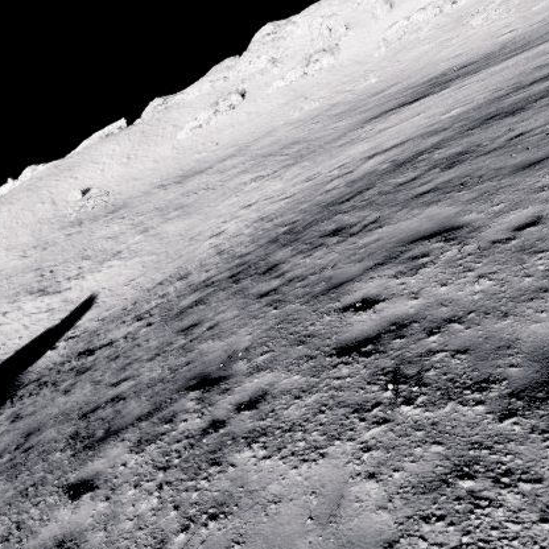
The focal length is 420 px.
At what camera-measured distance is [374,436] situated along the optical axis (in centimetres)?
323

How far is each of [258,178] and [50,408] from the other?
85.2ft

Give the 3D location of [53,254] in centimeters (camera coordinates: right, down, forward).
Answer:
(-2404, -217, 4656)

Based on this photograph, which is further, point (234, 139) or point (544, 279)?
point (234, 139)

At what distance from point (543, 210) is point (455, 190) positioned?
9.36ft

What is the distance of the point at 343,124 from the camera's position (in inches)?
1443

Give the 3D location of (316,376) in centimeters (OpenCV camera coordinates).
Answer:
(45, 110, 449)

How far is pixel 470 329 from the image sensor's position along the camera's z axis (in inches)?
157

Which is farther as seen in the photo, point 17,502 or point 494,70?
point 494,70

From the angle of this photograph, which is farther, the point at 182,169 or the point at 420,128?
the point at 182,169

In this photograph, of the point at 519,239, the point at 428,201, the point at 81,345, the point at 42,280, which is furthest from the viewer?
the point at 42,280

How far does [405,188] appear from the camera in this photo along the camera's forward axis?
35.6ft

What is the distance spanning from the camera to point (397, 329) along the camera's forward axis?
15.2ft

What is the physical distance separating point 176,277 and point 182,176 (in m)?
37.3

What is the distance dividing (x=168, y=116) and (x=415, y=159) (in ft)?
235

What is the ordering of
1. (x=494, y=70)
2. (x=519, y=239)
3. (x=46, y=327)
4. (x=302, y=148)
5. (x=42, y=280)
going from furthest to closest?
(x=42, y=280)
(x=302, y=148)
(x=46, y=327)
(x=494, y=70)
(x=519, y=239)

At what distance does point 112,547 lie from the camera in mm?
3658

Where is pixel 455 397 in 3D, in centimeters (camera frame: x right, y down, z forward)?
(141, 96, 321)

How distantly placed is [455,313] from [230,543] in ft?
9.99

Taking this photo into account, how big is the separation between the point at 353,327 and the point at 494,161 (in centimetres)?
604

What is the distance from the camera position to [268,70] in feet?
230

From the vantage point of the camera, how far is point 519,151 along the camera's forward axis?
8.73 m

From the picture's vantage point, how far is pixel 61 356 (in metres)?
20.9
